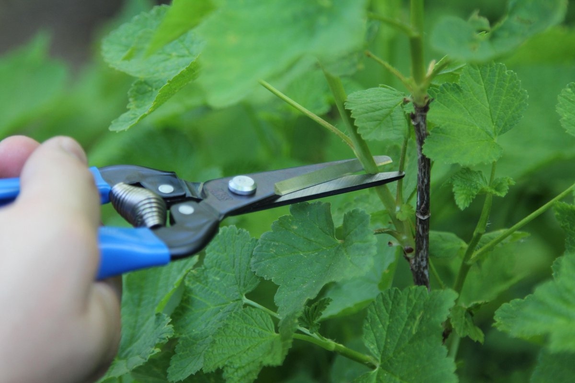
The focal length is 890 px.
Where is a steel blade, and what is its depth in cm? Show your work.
Position in the image: (338, 186)
Edges: (269, 204), (403, 173)
Size in pixels = √((403 − 269)² + (204 − 173)²) = 138 px
Actual size ≈ 5.3 cm
Depth = focal length × actual size ÷ size in pixels = 890 × 5.3 ÷ 138 = 34.2 cm
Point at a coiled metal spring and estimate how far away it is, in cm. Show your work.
Position in the image: (138, 205)
Edges: (111, 190), (165, 219)
Size in pixels = √((165 − 111)² + (219 − 190)²) = 61 px
Actual size ≈ 2.2 cm
Depth = focal length × actual size ÷ size in pixels = 890 × 2.2 ÷ 61 = 32.1 cm
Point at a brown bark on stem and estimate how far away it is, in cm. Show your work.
Position in the image: (421, 200)
Edges: (421, 106), (421, 285)
Size in pixels = 285 − 106 = 179 px
Actual size ≈ 6.6 cm
Depth = focal length × actual size ÷ size in pixels = 890 × 6.6 ÷ 179 = 32.8 cm
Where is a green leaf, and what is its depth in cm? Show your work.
Position in the image: (313, 253)
Edges: (259, 275), (369, 228)
Size in pixels = √((369 − 259)² + (275 − 228)²) = 120 px
Actual size ≈ 4.5 cm
Depth = focal length × actual size ÷ size in pixels = 890 × 4.5 ÷ 120 = 33.4 cm
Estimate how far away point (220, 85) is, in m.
0.251
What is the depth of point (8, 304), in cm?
25.8
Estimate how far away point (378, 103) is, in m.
0.324
